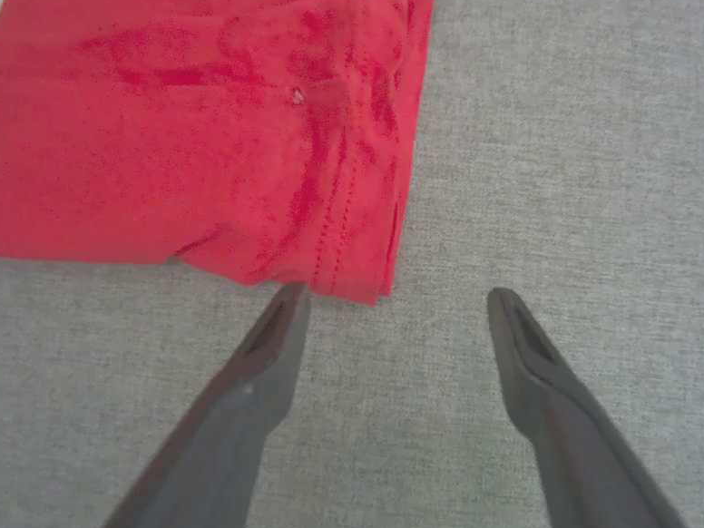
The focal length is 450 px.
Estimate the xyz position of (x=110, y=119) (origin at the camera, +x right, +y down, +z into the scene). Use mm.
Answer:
(-71, -43, 135)

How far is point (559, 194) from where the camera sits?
0.133 m

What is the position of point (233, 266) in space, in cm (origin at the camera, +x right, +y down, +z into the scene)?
(-3.3, 0.1, 12.9)

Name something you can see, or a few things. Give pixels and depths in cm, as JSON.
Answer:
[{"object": "garment", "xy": [118, 131], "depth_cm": 13.4}]

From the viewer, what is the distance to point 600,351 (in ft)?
0.421

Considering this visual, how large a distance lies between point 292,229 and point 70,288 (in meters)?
0.073

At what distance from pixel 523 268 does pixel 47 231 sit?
0.141m

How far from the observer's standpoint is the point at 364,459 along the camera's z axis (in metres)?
0.131

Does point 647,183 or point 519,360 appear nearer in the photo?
point 519,360

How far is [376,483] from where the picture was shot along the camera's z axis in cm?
13.0

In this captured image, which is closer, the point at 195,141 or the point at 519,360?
the point at 519,360

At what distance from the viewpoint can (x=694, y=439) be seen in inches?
4.93

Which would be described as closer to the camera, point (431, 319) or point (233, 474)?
point (233, 474)

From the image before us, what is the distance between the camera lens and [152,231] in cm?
12.9

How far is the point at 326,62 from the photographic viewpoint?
5.03 inches

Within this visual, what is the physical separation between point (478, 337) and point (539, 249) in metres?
0.032

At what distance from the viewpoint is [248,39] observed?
131mm
